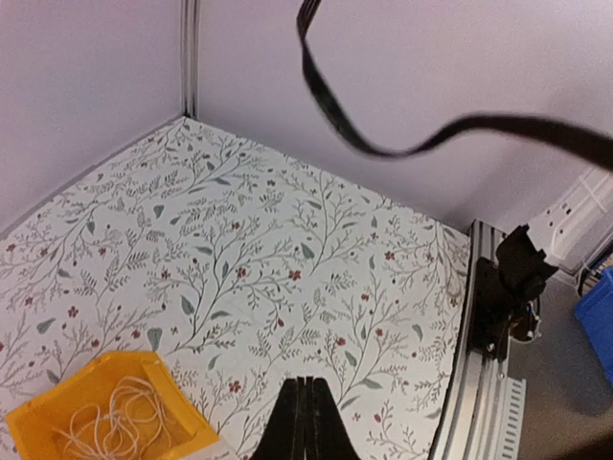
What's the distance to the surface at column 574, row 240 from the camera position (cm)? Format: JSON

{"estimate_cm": 31.6}

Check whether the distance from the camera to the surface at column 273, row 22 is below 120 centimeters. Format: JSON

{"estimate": true}

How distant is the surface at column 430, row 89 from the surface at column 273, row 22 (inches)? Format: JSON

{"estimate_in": 13.0}

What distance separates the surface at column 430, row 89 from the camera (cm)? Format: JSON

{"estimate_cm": 51.9}

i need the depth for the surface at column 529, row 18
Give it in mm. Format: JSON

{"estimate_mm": 361}

